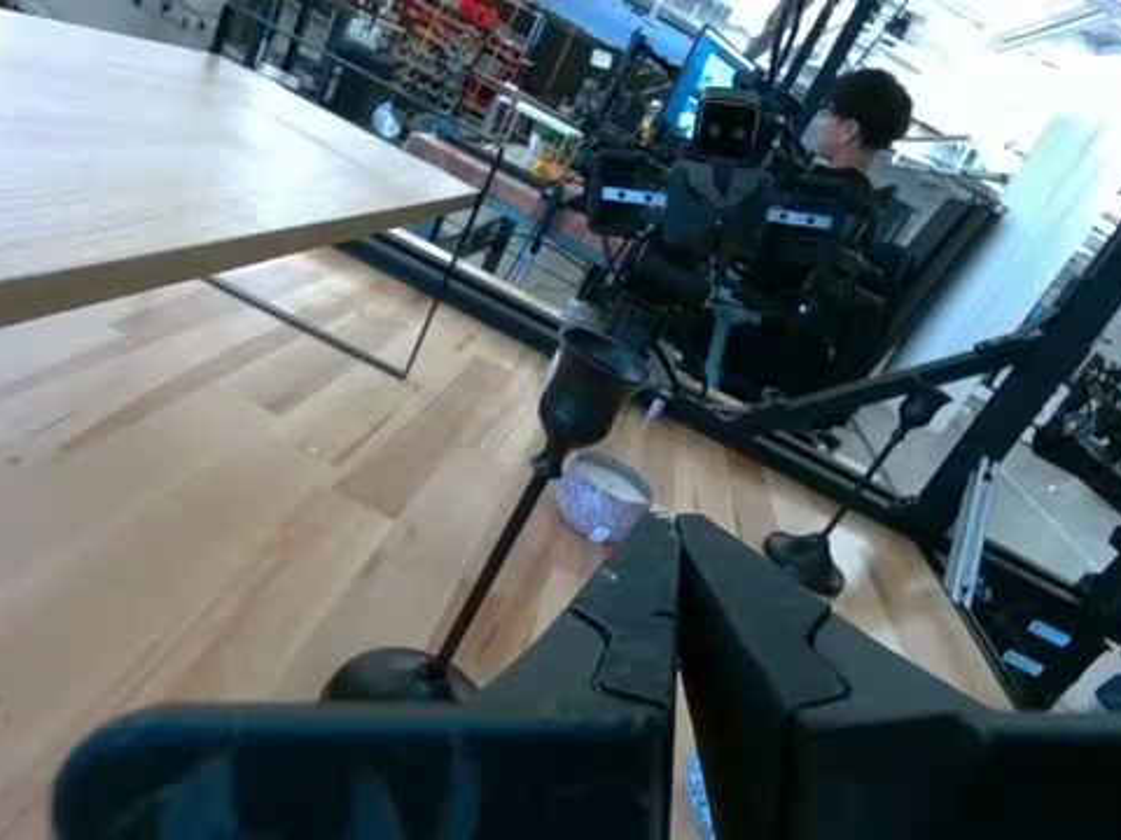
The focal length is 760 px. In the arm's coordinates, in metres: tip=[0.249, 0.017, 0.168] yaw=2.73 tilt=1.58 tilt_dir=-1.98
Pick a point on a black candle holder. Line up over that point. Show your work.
Black candle holder: pixel (384, 677)
Spot straight below the gripper: below the image
Error right in the image ≈ -0.022 m
Error up in the image ≈ 0.131 m
Image right, in the arm's axes = (cos(yaw), sin(yaw)) = (cos(2.73), sin(2.73)) = (-0.916, 0.400)
Image up, in the arm's axes = (-sin(yaw), cos(yaw)) = (-0.400, -0.916)
Move = error right * image right + error up * image up = -0.022 * (-0.916, 0.400) + 0.131 * (-0.400, -0.916) = (-0.032, -0.129) m
New position = tip + move = (0.249, 0.017) + (-0.032, -0.129) = (0.217, -0.112) m
Distance to move = sqrt((-0.032)^2 + (-0.129)^2) = 0.133 m
Lined up before moving (within 0.02 m)? 0.133 >= 0.02, so no
